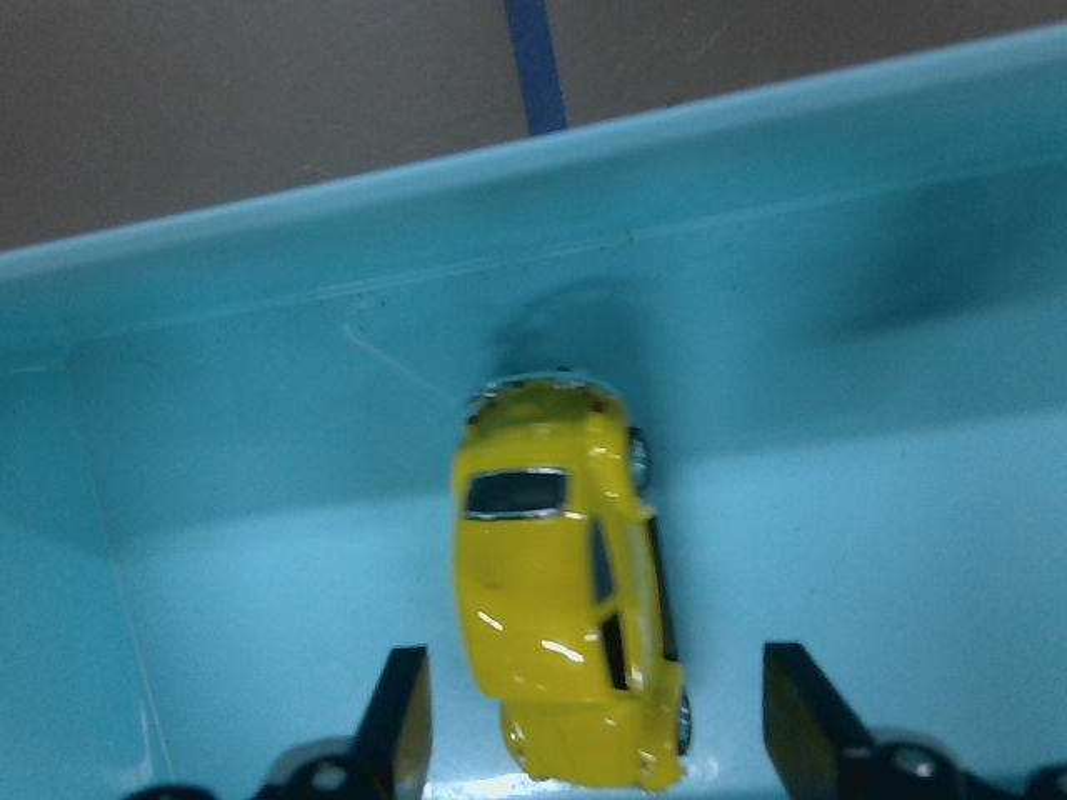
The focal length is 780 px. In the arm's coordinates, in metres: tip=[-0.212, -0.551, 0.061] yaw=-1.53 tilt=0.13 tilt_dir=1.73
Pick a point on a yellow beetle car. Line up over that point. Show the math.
Yellow beetle car: at (564, 612)
Going straight down, the gripper lands at: (597, 650)
Gap right in the picture ≈ -0.007 m
Gap up in the picture ≈ 0.008 m
Picture right, in the arm's axes = (cos(yaw), sin(yaw)) = (cos(-1.53), sin(-1.53)) = (0.041, -0.999)
Picture up, in the arm's axes = (-sin(yaw), cos(yaw)) = (0.999, 0.041)
Move = gap right × picture right + gap up × picture up = -0.007 × (0.041, -0.999) + 0.008 × (0.999, 0.041) = (0.008, 0.007) m
New position = tip + move = (-0.212, -0.551) + (0.008, 0.007) = (-0.204, -0.544) m
Length of the move = √(0.008² + 0.007²) = 0.011 m
Lined up to begin with (within 0.02 m)? 0.011 < 0.02, so yes
